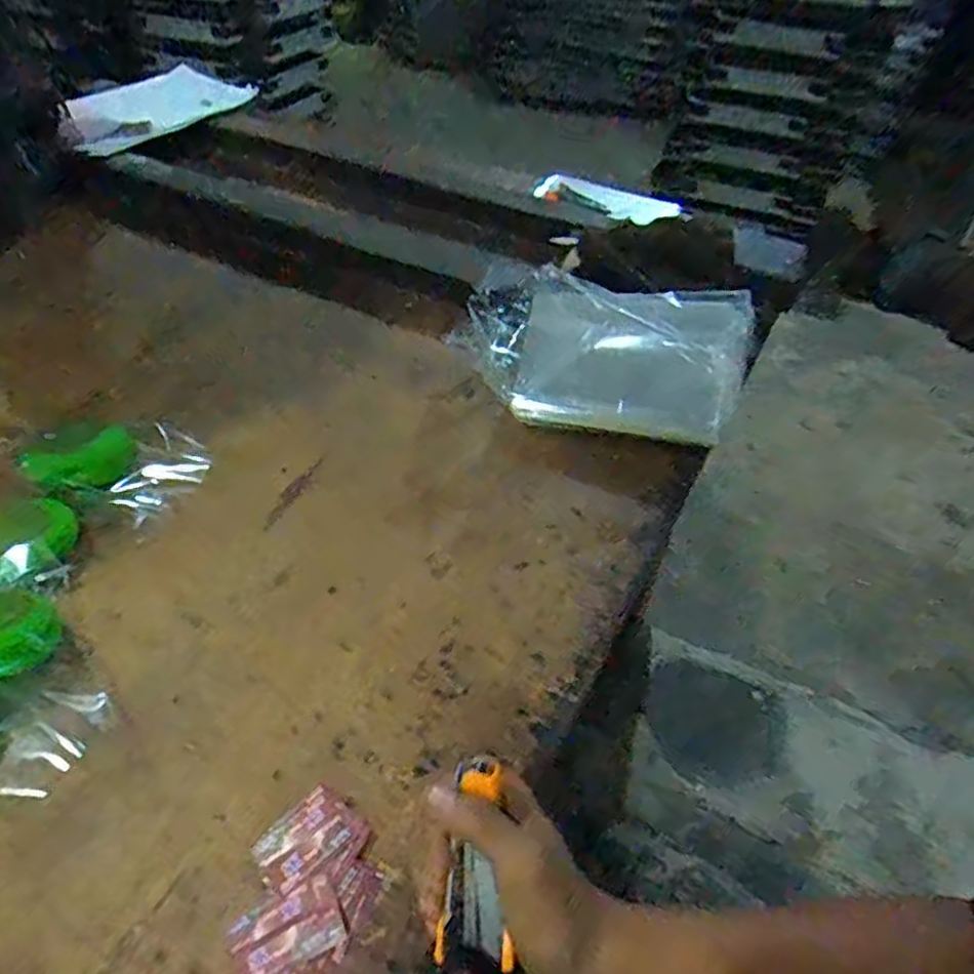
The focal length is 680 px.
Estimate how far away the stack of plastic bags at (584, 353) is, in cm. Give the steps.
Edge pixels: (451, 337), (744, 372)
Real size ≈ 28.9 cm
Apparent size = √((744 - 451)² + (372 - 337)²) = 295 px
Depth = focal length · real size / apparent size = 680 · 28.9 / 295 = 66.6 cm
